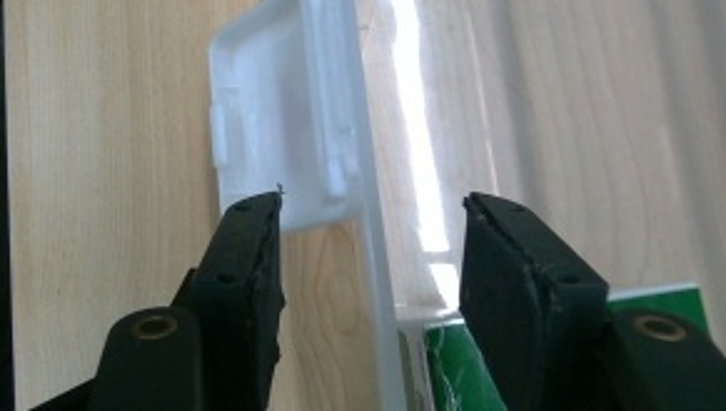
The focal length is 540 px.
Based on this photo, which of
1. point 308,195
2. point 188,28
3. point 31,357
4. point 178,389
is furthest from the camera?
point 188,28

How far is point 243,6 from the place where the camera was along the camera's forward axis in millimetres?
233

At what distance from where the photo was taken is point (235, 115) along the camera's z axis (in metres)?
0.171

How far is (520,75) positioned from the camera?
24.0cm

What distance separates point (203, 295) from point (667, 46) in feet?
0.822

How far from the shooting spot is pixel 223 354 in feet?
0.242

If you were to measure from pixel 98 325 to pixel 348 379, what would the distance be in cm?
10.0

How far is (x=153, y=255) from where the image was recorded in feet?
0.696

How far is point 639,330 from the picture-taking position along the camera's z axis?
0.069 m

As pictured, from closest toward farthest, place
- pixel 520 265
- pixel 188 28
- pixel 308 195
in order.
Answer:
pixel 520 265, pixel 308 195, pixel 188 28

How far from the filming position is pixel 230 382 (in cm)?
7.5

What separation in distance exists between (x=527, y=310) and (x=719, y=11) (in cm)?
24.8

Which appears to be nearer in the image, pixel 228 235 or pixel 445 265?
pixel 228 235

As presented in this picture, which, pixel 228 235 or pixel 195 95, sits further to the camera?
pixel 195 95

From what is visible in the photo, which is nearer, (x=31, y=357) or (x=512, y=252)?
(x=512, y=252)

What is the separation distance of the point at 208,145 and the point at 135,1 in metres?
0.073

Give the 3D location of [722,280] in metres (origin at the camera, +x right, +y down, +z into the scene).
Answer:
(0.148, 0.031, 0.234)

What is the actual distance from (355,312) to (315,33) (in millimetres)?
118

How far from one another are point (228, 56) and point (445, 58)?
4.04 inches

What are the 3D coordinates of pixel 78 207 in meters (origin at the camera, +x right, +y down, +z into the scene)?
(-0.115, 0.001, 0.212)

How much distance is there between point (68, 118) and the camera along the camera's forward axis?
218 millimetres

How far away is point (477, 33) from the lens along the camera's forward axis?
0.792ft

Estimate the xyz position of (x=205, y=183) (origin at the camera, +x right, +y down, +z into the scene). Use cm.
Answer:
(-6.5, -0.9, 21.9)
